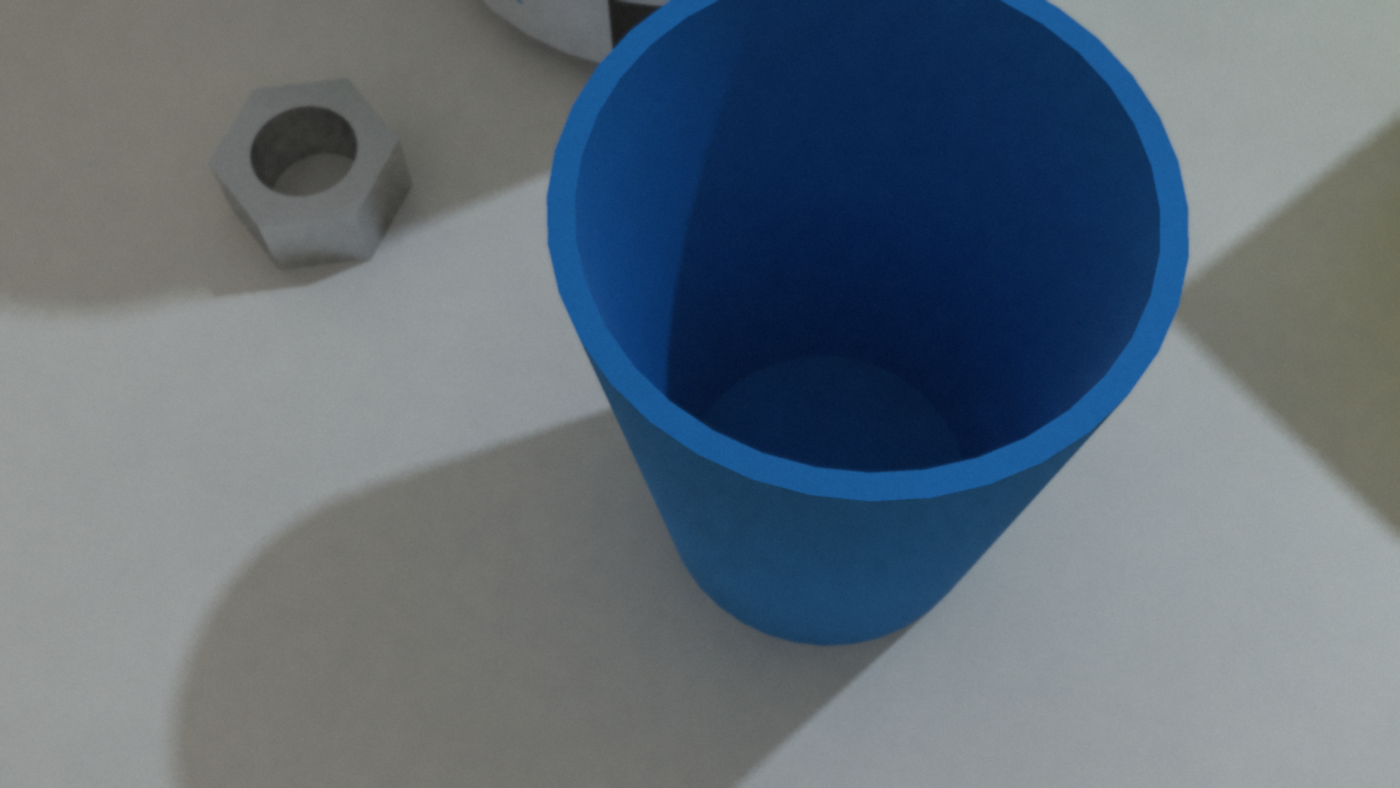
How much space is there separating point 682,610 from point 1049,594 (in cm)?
5.3

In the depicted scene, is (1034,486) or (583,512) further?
(583,512)

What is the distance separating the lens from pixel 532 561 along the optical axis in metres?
0.25

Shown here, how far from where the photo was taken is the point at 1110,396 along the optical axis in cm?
17.1

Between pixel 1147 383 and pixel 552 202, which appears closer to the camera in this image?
pixel 552 202

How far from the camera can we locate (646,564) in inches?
9.87

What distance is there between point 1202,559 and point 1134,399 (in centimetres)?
2.7

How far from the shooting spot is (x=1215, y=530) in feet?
0.83

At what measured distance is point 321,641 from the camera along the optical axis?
9.70 inches

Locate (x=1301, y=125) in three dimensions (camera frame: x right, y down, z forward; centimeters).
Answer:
(9.9, -4.4, 28.2)

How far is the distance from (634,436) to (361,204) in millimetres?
93

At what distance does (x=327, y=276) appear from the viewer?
272 millimetres

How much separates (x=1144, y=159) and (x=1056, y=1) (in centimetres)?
11.8

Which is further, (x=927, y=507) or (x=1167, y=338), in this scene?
(x=1167, y=338)

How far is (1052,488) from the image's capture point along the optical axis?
0.26m

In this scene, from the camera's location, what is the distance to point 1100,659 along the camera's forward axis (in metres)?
0.24

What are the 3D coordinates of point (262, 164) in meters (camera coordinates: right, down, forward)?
(-0.070, -0.037, 0.272)
